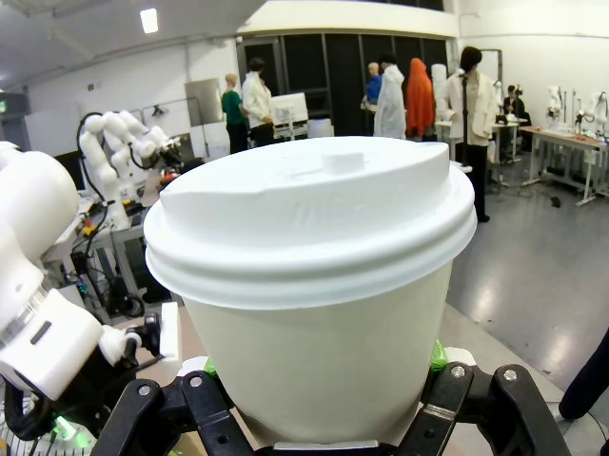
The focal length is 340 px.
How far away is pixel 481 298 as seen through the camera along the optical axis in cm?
222.6

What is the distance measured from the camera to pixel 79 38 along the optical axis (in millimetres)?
3322

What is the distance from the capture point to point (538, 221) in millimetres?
3172

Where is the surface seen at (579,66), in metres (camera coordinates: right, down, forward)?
(4.205, -2.597, 3.619)

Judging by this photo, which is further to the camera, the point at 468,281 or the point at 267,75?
the point at 267,75

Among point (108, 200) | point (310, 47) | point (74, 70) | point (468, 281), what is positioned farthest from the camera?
point (310, 47)

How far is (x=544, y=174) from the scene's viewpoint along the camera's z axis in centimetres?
433.9

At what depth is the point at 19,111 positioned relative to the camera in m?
4.23

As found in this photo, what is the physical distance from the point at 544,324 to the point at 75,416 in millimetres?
2438

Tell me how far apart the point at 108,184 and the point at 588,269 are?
3677mm

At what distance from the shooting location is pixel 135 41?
14.749 feet

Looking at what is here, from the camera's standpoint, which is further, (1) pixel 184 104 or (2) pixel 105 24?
(1) pixel 184 104

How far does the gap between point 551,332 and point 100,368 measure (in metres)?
2.37

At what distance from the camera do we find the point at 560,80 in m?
4.05

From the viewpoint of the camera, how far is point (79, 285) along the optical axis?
205.2 centimetres

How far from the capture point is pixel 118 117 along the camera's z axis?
1.85 meters

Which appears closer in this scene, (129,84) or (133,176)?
(133,176)

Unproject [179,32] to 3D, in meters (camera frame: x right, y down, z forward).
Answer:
(-2.022, -3.278, 4.691)

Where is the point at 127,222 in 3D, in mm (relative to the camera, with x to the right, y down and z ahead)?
(-1126, -80, 2022)

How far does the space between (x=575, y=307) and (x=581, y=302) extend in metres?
0.10

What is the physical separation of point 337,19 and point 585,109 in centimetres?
463.1

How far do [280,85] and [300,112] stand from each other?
5.036ft

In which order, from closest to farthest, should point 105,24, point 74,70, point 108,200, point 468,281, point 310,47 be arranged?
point 108,200, point 468,281, point 105,24, point 74,70, point 310,47
